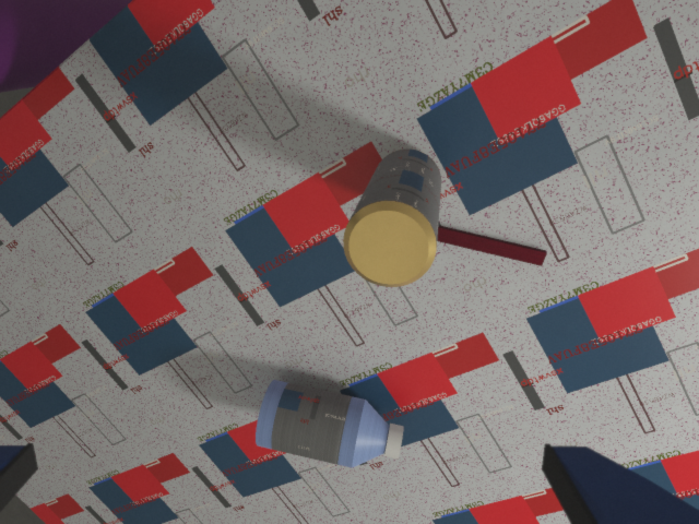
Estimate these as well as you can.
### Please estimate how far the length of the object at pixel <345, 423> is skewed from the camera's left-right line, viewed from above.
About 7 deg.

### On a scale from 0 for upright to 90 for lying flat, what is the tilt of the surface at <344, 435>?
About 53 deg.

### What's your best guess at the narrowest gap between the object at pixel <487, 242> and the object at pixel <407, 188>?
About 1.7 cm.

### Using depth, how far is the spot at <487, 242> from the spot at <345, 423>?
About 20.3 cm.

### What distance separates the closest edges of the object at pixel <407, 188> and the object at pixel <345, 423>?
About 18.3 cm.

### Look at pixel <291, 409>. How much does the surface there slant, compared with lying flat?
About 57 deg.

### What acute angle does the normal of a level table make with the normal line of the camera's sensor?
About 27 deg.

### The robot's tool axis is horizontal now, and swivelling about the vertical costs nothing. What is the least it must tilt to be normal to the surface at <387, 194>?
About 0 deg.

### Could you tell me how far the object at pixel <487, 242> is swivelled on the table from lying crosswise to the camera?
About 10 deg.

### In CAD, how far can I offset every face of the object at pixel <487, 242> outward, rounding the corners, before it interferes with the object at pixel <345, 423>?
About 17.0 cm.

